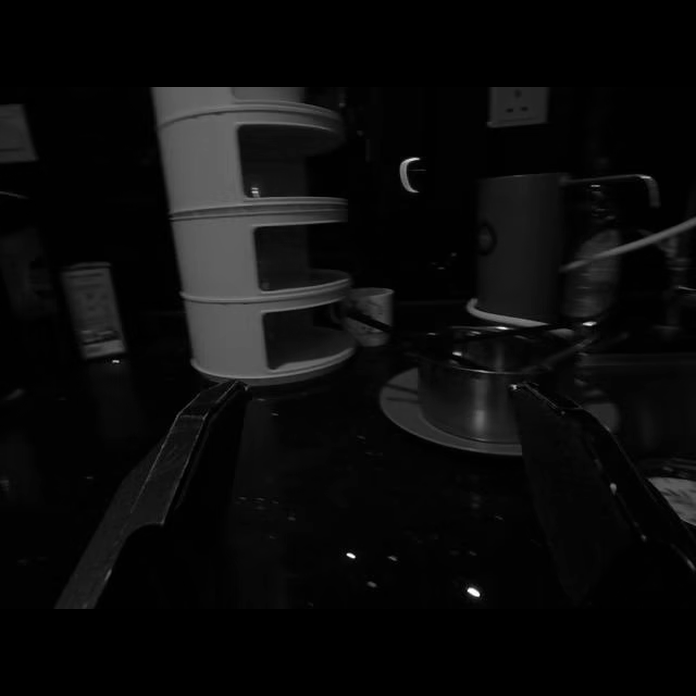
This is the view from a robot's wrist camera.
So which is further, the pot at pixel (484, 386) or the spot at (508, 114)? the spot at (508, 114)
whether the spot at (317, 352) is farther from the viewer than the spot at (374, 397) yes
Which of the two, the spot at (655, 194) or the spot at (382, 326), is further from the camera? the spot at (382, 326)
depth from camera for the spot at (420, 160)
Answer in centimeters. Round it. 69 cm
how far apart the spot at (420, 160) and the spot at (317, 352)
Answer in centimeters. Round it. 35 cm
